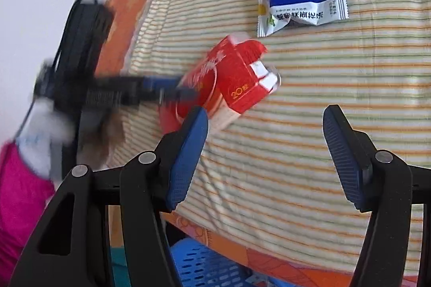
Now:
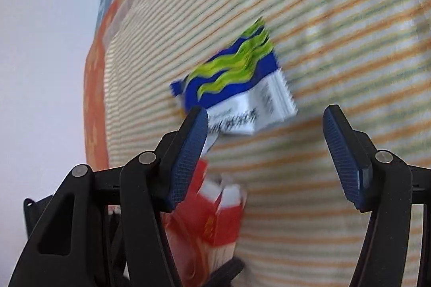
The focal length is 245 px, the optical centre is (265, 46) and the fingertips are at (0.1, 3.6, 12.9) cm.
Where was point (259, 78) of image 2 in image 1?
out of view
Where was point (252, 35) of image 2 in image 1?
out of view
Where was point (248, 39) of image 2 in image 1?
out of view
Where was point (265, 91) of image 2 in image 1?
[332, 3]
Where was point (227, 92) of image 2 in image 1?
out of view
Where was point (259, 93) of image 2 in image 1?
[328, 4]
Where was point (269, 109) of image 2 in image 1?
[333, 12]
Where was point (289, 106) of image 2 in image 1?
[345, 13]
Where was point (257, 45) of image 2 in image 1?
out of view
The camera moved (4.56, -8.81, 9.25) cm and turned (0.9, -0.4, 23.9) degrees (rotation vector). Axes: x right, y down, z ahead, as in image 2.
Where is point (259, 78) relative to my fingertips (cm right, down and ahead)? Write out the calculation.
In image 1: out of view, so can't triangulate
Depth by eye ≈ 14.4 cm
Right of the camera = (x − centre x) × depth ÷ focal length = (259 − 265) × 14.4 ÷ 245 = -0.4 cm
Down from the camera = (y − centre y) × depth ÷ focal length = (78 − 46) × 14.4 ÷ 245 = 1.9 cm
Offset = (right, down, depth) − fingertips = (-0.4, 1.9, 14.4) − (0.1, 3.6, 12.9) = (-0.5, -1.7, 1.5) cm
Would the fingertips close on that exact spot? no
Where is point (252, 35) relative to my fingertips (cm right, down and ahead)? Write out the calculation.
In image 1: out of view, so can't triangulate
Depth by eye ≈ 15.7 cm
Right of the camera = (x − centre x) × depth ÷ focal length = (252 − 265) × 15.7 ÷ 245 = -0.8 cm
Down from the camera = (y − centre y) × depth ÷ focal length = (35 − 46) × 15.7 ÷ 245 = -0.7 cm
Offset = (right, down, depth) − fingertips = (-0.8, -0.7, 15.7) − (0.1, 3.6, 12.9) = (-0.9, -4.3, 2.8) cm
Would the fingertips close on that exact spot? no
